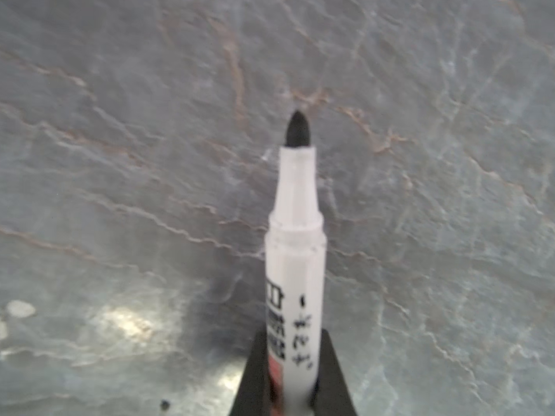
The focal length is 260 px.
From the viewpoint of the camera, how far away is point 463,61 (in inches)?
3.82

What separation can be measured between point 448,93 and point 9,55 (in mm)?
145

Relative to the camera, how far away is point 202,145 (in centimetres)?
8.8

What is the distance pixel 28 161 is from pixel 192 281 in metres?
0.061

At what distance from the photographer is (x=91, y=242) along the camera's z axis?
0.288 feet

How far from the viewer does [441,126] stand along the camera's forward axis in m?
0.099

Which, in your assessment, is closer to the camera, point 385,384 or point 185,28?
point 185,28

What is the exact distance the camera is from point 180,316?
0.312 feet

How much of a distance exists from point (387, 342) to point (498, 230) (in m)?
0.065

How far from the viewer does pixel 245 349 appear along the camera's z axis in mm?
100

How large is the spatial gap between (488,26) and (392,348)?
0.125 m

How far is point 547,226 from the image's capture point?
11.2 centimetres

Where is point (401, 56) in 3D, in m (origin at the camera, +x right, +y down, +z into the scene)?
(0.046, -0.052, 0.093)

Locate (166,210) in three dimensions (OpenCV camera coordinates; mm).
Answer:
(-37, 1, 89)

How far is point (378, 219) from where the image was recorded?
101 mm

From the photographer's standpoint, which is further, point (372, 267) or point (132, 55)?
point (372, 267)

